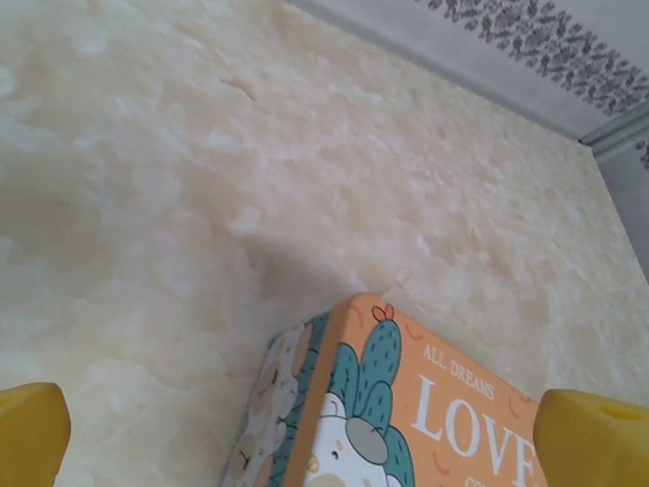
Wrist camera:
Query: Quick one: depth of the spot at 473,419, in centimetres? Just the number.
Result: 22.8
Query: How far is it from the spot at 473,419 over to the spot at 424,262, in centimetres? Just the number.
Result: 16.0
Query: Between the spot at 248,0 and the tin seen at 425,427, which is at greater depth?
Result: spot at 248,0
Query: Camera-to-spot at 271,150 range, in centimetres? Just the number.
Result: 32.1
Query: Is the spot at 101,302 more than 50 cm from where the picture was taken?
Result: no
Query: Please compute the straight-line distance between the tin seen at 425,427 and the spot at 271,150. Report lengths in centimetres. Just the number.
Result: 20.0
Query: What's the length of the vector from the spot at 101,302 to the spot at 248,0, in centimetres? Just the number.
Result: 27.5
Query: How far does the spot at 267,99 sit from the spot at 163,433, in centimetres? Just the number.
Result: 23.2
